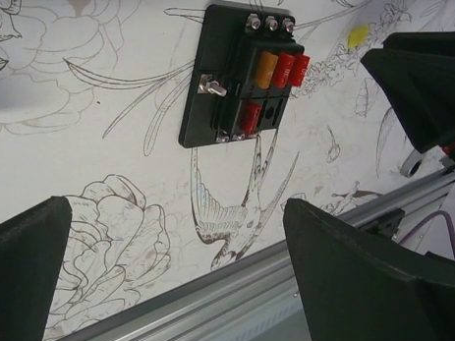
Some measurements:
Estimate the distance from the fingertips to the tiny red fuse at [295, 79].
Answer:
13.2 cm.
Along the approach direction, how far is the small red fuse at [287, 59] past the fingertips?
Answer:
10.1 cm.
Left of the end effector or right of it, where's the small red fuse at [287, 59]?
Answer:
Right.
